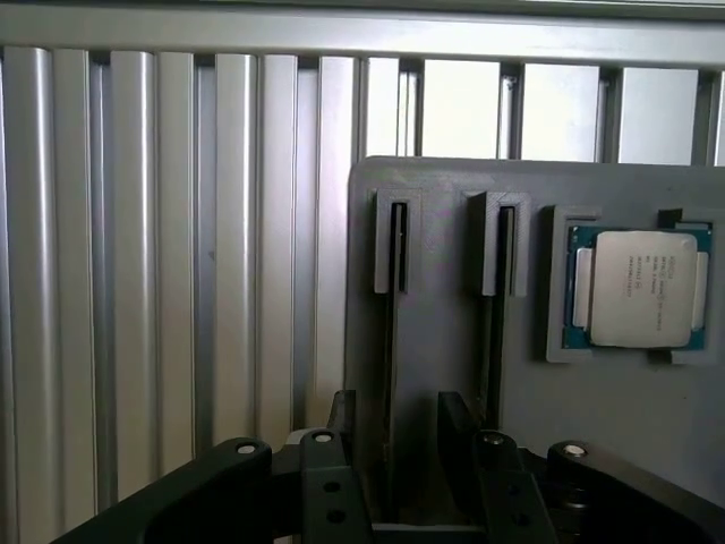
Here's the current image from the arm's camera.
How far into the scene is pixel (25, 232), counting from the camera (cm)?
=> I'd say 17.7 centimetres.
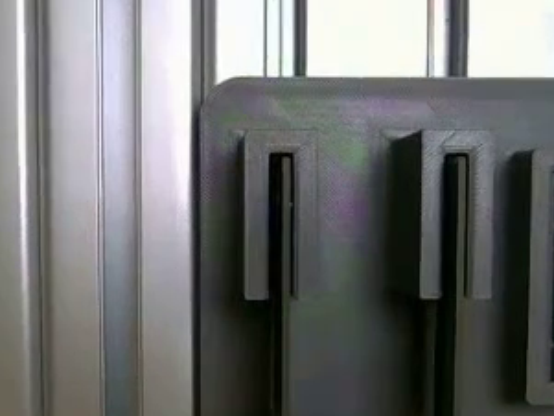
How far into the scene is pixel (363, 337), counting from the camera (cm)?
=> I'd say 17.2 centimetres.
